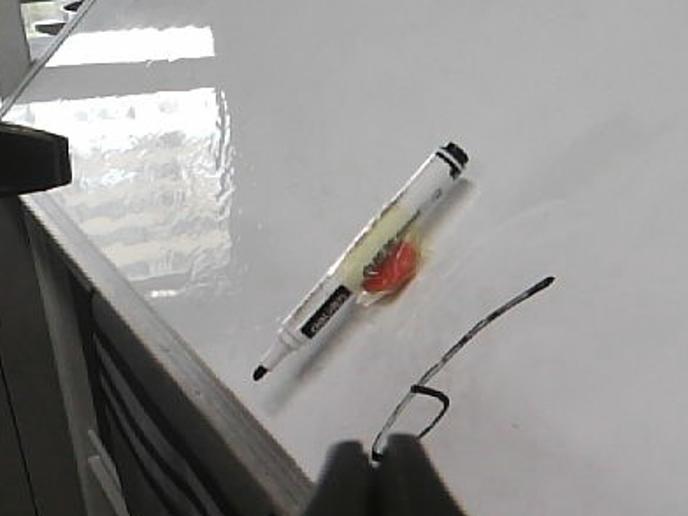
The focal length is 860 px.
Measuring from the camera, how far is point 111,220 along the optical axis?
635 millimetres

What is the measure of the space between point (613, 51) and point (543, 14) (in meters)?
0.059

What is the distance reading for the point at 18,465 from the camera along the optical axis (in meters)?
1.204

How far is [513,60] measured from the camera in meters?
0.430

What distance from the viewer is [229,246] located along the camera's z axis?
20.08 inches

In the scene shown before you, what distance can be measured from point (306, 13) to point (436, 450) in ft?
1.233

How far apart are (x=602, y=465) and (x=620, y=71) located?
18.3 centimetres

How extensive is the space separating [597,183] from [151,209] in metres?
0.346

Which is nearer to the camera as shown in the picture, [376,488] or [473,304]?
[376,488]

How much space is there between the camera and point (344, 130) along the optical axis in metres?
0.500

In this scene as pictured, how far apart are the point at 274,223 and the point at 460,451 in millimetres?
212

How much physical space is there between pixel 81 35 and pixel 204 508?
586 millimetres

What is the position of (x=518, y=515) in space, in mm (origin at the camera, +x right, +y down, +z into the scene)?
(60, 88, 291)

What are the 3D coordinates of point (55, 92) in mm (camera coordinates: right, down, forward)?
(-281, -161, 855)

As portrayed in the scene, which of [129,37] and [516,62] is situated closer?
[516,62]

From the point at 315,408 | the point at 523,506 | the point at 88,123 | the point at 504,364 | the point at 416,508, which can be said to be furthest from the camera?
the point at 88,123

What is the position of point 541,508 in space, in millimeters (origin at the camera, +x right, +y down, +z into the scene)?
(67, 84, 287)

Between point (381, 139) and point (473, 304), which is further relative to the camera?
point (381, 139)

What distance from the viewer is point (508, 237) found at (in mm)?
365

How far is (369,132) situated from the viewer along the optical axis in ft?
1.579

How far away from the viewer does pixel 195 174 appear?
589mm

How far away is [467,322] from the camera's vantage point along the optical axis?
0.353 metres

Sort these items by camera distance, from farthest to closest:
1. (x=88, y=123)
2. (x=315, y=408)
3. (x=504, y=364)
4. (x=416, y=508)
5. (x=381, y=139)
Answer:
(x=88, y=123) → (x=381, y=139) → (x=315, y=408) → (x=504, y=364) → (x=416, y=508)
